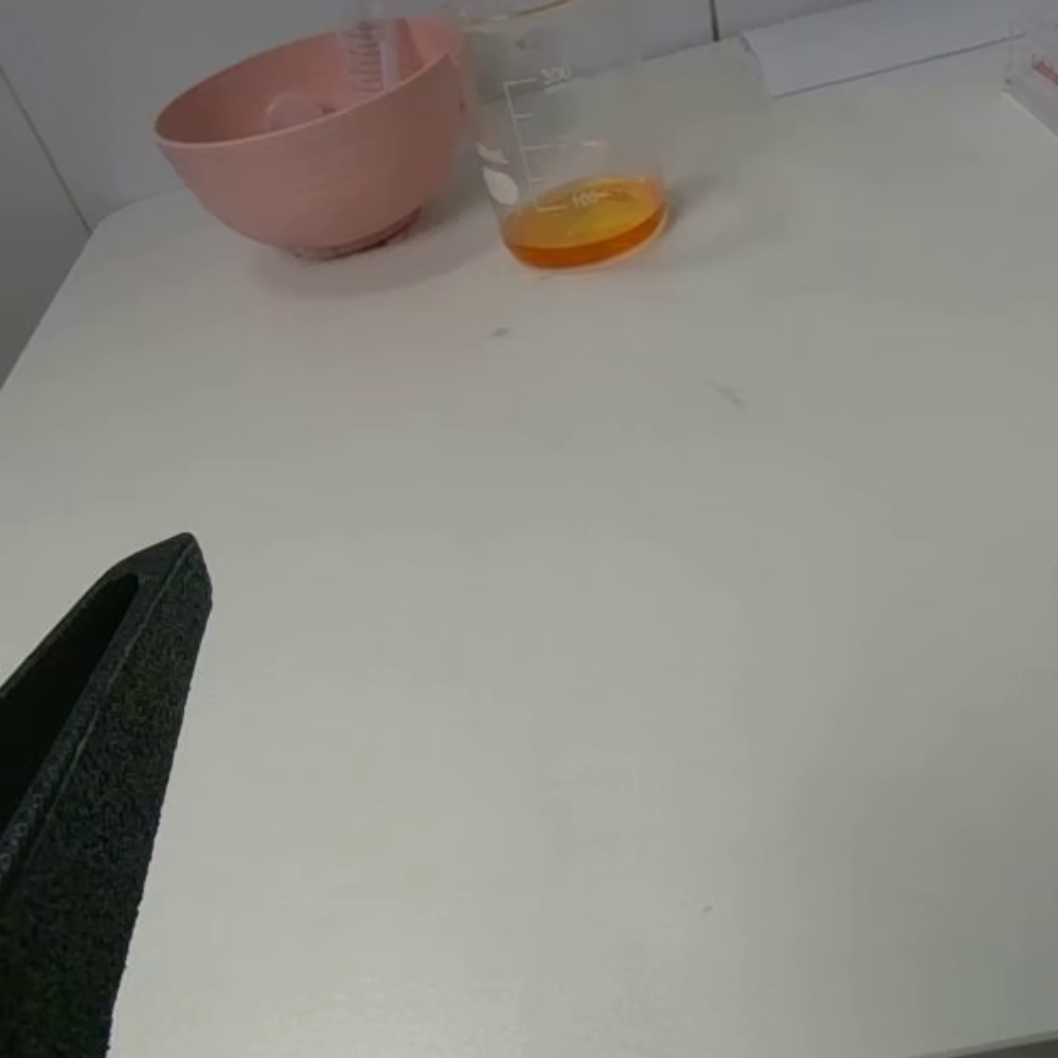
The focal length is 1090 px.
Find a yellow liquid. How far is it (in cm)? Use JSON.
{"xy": [594, 217], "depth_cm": 45.9}
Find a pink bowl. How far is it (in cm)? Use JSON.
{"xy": [316, 188], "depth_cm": 47.8}
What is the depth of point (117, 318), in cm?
52.7
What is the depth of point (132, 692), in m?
0.098
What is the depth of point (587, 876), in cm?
25.4
